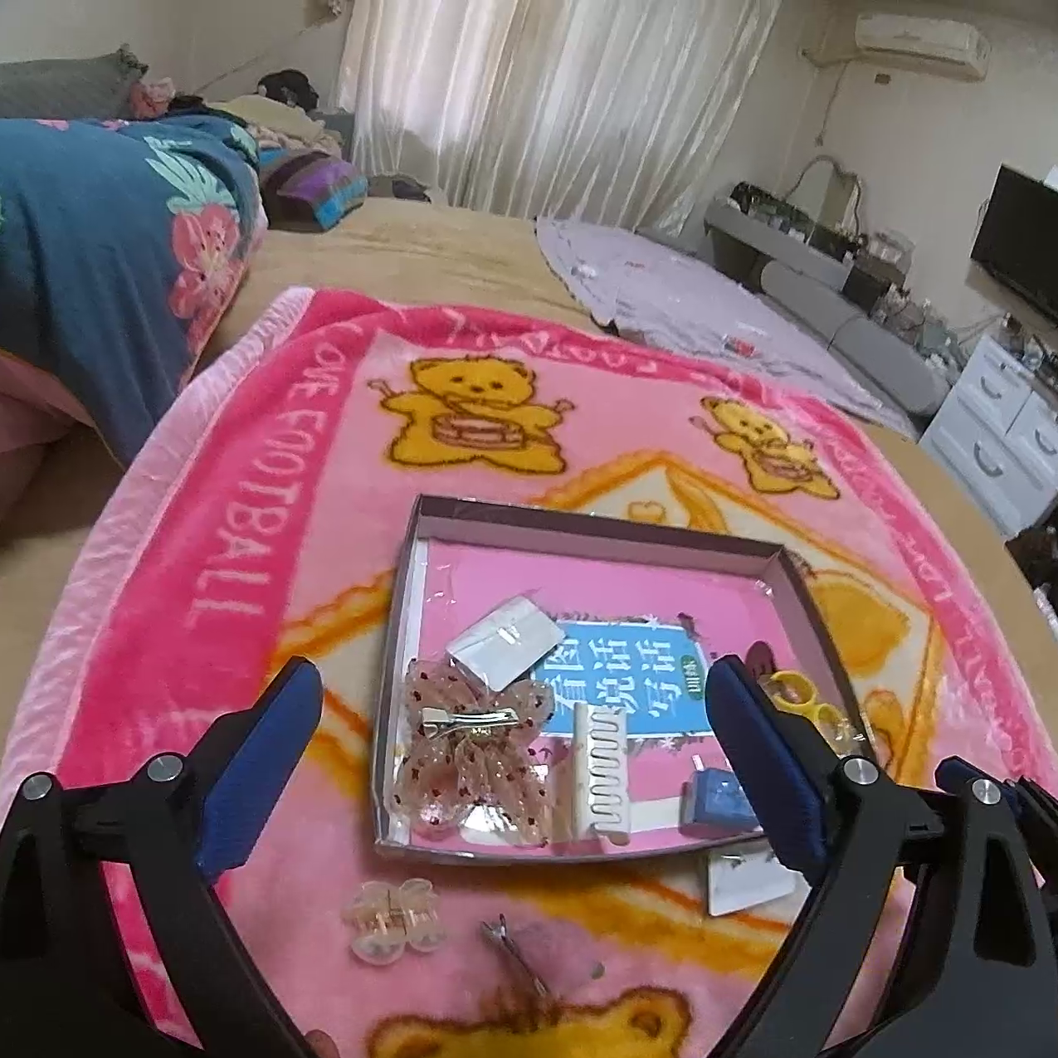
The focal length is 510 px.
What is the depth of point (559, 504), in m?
0.415
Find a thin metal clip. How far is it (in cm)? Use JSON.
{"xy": [516, 955], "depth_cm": 16.1}
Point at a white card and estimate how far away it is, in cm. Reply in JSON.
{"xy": [508, 644], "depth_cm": 28.6}
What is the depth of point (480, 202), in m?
2.210
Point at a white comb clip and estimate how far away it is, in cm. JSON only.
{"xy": [599, 777], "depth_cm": 21.8}
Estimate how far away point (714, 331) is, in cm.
85.2
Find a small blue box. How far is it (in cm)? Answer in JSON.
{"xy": [715, 802], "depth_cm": 22.7}
